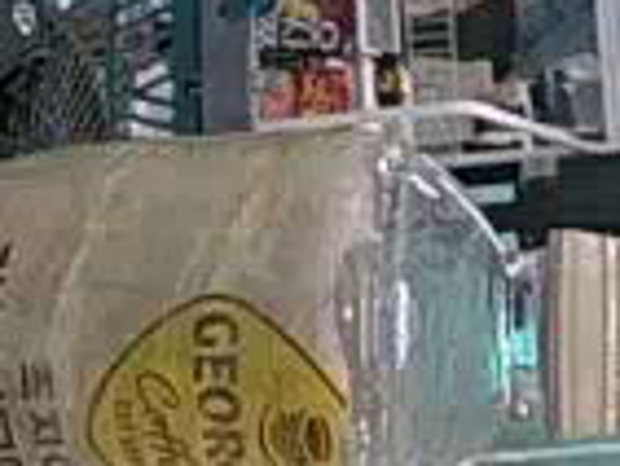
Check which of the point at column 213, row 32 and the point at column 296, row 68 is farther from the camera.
The point at column 296, row 68.
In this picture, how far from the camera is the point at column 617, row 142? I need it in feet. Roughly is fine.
Approximately 5 feet.
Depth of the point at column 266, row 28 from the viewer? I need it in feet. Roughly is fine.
Approximately 5 feet.
